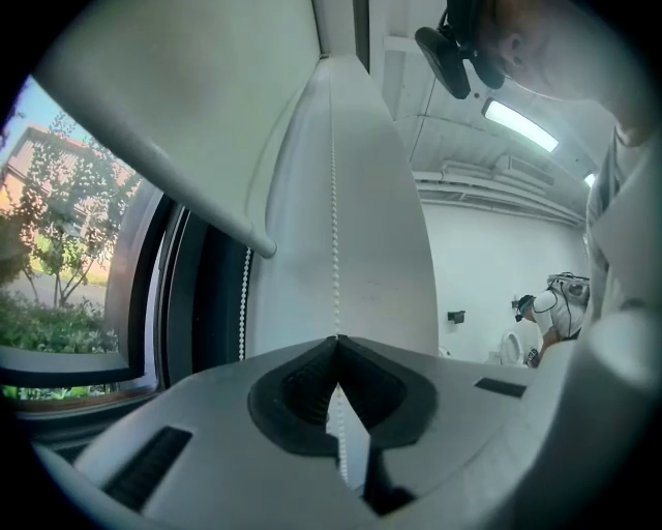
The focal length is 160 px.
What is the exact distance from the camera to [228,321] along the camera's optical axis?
14.4 centimetres

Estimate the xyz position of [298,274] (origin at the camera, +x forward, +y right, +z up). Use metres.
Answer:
(0.182, -0.041, -0.014)

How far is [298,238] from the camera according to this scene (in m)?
0.191

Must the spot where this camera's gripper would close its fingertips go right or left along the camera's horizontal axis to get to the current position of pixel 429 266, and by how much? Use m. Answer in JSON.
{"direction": "right", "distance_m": 0.100}

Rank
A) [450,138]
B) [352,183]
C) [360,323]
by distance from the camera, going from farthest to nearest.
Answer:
1. [450,138]
2. [352,183]
3. [360,323]

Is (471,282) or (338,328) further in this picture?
(471,282)

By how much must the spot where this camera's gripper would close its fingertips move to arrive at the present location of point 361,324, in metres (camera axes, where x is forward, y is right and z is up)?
(0.044, 0.022, -0.010)

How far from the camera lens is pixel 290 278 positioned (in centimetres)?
18.2

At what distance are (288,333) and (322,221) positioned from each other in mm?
141

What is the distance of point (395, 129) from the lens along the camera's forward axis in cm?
21.9

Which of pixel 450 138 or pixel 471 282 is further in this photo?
pixel 471 282

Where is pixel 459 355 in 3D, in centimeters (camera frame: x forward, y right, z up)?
(127.7, 138.2, -100.6)

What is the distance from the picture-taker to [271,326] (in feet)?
0.548

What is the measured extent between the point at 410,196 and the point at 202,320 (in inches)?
11.60

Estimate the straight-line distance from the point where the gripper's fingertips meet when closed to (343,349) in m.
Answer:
0.016

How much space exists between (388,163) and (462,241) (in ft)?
6.832

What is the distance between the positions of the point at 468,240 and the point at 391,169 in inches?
84.58

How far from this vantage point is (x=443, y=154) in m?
1.377

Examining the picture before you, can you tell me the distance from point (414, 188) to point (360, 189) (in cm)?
7.3

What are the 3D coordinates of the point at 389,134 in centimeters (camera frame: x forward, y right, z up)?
(21.4, 9.7, 22.2)

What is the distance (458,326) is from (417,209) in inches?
74.31

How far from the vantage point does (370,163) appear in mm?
201

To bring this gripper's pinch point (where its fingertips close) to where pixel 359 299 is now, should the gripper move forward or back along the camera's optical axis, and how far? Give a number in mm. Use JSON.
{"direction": "forward", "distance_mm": 51}

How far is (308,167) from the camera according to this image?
21.9 cm

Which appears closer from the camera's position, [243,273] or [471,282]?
[243,273]

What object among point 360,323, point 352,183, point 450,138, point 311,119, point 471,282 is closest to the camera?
point 360,323

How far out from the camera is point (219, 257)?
0.154 m
